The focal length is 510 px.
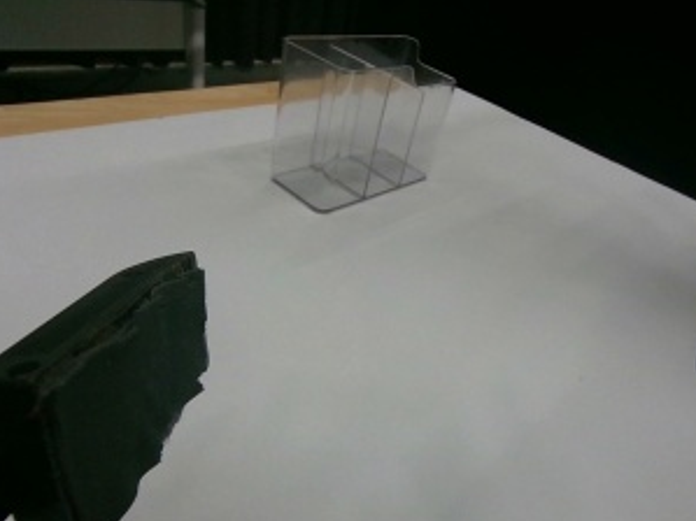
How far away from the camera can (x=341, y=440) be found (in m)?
0.215

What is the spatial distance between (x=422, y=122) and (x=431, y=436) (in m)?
0.242

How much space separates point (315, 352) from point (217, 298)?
0.061 m

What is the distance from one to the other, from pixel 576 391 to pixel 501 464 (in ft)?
0.233

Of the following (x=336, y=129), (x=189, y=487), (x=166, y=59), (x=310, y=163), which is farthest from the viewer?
(x=166, y=59)

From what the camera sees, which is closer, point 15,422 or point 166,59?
point 15,422

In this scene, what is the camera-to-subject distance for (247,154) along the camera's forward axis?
1.343ft

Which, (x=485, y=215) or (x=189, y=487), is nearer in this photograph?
(x=189, y=487)

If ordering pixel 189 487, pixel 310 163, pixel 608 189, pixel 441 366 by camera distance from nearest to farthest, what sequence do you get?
1. pixel 189 487
2. pixel 441 366
3. pixel 310 163
4. pixel 608 189

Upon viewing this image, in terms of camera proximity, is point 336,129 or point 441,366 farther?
point 336,129

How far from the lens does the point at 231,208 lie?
0.344 metres

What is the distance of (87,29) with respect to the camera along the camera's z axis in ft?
5.178

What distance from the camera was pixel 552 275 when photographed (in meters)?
0.345

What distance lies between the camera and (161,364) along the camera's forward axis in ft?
0.247

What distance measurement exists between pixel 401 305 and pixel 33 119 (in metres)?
0.343

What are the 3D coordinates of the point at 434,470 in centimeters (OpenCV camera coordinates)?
(3.6, 8.8, 21.0)

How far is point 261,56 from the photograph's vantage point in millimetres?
2469

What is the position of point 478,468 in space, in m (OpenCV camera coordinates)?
(0.056, 0.090, 0.213)

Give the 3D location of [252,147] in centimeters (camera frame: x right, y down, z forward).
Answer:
(-7.6, -9.2, 42.0)

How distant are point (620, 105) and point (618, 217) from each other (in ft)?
1.787

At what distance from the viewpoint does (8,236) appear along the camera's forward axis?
0.285 metres

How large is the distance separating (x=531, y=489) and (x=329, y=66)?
0.253m

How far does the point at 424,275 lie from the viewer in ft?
1.048
